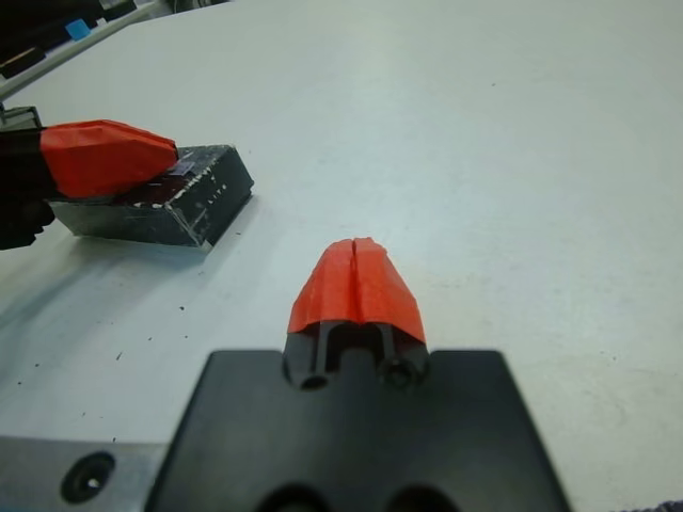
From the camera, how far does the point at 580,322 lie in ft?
0.344

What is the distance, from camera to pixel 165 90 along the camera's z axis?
1.130ft

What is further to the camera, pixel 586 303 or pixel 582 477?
pixel 586 303

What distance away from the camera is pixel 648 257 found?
0.115 metres

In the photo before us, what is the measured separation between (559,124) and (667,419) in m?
0.157

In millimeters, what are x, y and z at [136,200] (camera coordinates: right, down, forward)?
(-105, -37, 154)

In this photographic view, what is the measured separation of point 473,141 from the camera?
0.597 ft

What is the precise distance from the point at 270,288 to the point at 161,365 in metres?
0.052

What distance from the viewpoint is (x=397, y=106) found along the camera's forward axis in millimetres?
224

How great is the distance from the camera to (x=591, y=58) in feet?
0.696

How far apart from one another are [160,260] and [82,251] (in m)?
0.066

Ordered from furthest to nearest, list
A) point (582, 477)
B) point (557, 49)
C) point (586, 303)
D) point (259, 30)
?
point (259, 30) → point (557, 49) → point (586, 303) → point (582, 477)

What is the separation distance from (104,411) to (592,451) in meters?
0.161

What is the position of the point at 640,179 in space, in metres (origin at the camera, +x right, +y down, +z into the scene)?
(0.129, -0.043, 0.139)

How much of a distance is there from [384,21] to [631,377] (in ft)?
1.272

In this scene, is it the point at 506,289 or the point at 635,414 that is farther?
the point at 506,289

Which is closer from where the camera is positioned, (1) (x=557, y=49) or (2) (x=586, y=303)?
(2) (x=586, y=303)

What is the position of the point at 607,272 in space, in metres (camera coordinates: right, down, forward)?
(0.093, -0.001, 0.114)

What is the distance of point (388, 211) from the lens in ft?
0.519

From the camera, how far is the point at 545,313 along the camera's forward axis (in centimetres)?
10.9

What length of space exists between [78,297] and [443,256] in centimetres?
18.5

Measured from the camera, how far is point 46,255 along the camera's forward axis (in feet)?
0.650

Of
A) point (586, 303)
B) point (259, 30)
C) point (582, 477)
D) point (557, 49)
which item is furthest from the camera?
point (259, 30)
